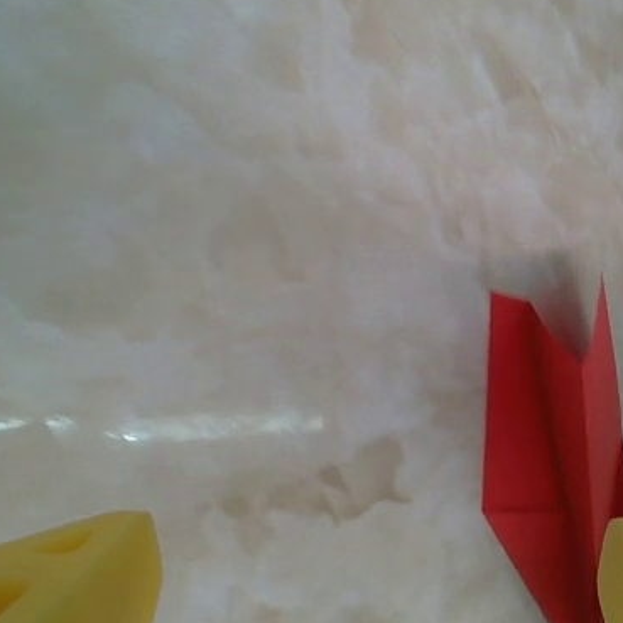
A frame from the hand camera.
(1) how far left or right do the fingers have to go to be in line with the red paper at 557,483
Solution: right by 8.2 cm
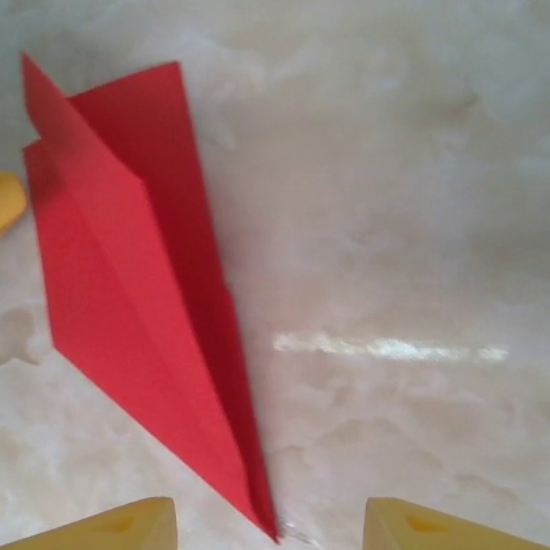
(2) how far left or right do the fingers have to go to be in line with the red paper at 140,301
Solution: left by 5.0 cm
